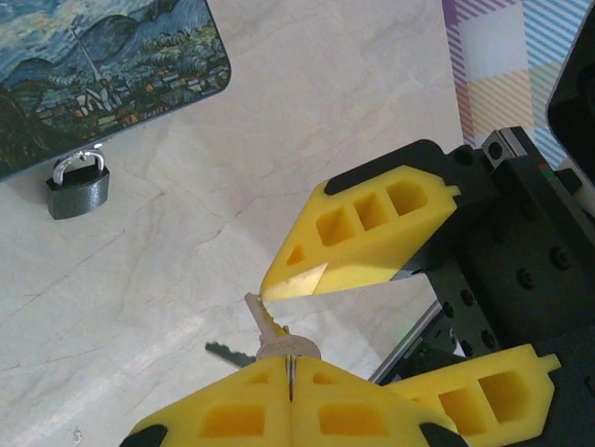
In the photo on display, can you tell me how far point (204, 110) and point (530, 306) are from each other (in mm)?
247

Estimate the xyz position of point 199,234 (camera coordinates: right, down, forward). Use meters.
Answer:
(-0.073, 0.008, 0.297)

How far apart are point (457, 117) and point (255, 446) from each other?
61.8 cm

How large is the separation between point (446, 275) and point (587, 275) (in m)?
0.06

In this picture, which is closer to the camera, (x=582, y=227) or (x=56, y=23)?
(x=582, y=227)

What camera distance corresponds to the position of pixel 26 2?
153mm

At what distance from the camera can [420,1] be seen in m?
0.51

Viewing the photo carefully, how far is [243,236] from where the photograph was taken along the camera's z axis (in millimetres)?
325

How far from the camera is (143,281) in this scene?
0.876 feet

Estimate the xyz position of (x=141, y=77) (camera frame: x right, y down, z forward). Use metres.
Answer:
(-0.073, -0.068, 0.187)

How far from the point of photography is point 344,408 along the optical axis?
70mm

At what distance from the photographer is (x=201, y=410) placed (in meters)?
0.07

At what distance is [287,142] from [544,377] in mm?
290

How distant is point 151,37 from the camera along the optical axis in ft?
0.62

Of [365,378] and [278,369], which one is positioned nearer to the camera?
[278,369]

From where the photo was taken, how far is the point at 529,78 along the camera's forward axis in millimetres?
590

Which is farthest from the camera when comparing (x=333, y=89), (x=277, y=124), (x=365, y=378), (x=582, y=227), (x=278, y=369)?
(x=365, y=378)

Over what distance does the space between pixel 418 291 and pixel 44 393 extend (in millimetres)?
428

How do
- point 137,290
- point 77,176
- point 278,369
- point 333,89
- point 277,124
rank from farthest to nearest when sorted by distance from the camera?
point 333,89
point 277,124
point 137,290
point 77,176
point 278,369

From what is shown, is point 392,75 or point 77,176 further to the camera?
point 392,75

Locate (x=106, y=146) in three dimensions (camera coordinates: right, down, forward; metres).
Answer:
(-0.119, -0.048, 0.247)

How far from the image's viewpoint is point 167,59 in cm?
19.6

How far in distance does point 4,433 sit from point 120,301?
90 mm
